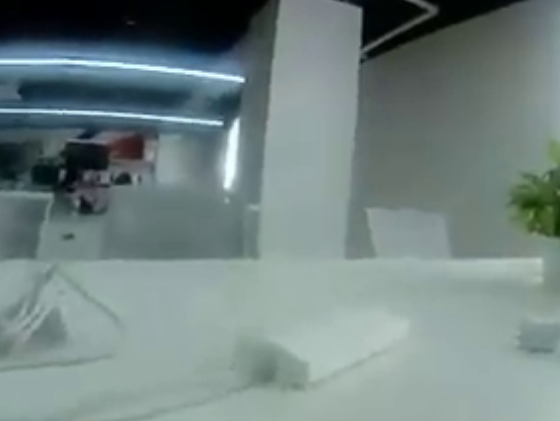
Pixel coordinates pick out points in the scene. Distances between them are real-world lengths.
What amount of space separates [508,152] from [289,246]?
1705 mm

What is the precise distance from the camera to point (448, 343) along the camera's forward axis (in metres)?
0.47

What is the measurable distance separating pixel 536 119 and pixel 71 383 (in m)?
2.75

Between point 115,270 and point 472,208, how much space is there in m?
2.60

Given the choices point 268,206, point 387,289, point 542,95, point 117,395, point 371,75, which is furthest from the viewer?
point 371,75

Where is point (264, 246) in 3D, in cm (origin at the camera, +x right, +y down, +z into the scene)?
(-11.0, 26.1, 308.6)

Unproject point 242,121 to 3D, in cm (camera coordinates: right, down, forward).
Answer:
(-32.1, -74.0, 352.3)

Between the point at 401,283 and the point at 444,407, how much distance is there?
1.970ft

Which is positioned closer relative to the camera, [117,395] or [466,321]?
[117,395]

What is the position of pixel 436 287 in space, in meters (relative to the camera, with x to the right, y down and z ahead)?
(0.324, 0.159, 0.839)

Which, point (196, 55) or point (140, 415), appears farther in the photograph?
point (196, 55)

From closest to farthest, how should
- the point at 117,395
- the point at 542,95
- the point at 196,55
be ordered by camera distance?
1. the point at 117,395
2. the point at 542,95
3. the point at 196,55

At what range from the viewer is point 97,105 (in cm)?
456.9

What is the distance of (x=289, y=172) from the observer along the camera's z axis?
3.13m

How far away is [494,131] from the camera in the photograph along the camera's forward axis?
2.62 meters

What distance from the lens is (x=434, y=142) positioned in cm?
321.2

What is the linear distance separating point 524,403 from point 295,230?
2887 mm

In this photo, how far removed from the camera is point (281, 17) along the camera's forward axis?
300.3 centimetres

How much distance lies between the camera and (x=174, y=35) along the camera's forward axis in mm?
3967

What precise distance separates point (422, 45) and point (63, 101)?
12.740 ft

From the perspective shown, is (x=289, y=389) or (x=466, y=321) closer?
(x=289, y=389)

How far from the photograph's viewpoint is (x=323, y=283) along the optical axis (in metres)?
0.85

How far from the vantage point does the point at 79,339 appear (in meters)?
0.42
